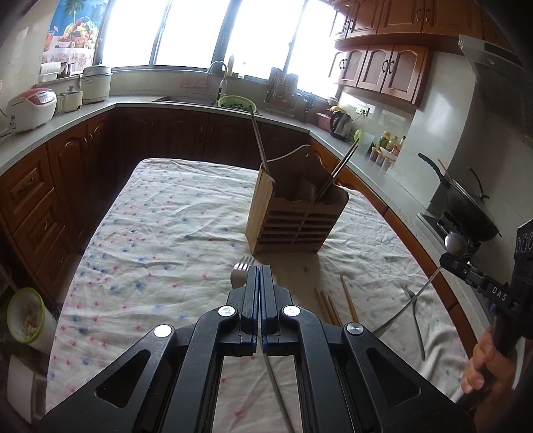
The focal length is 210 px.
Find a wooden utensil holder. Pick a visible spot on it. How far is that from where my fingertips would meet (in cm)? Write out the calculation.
Where the fingertips would meet: at (256, 272), depth ≈ 13.1 cm
Wooden utensil holder: at (283, 220), depth ≈ 32.0 cm
Ahead = object depth − fingertip depth = 32.0 − 13.1 = 18.9 cm
Right of the fingertips ≈ 4.3 cm
Down from the fingertips ≈ -3.2 cm
Straight-line distance = √(ahead² + right² + down²) = √(18.9² + 4.3² + (-3.2)²) = 19.6 cm
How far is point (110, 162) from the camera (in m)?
1.21
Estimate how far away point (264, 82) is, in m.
1.59
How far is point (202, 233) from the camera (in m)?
0.36
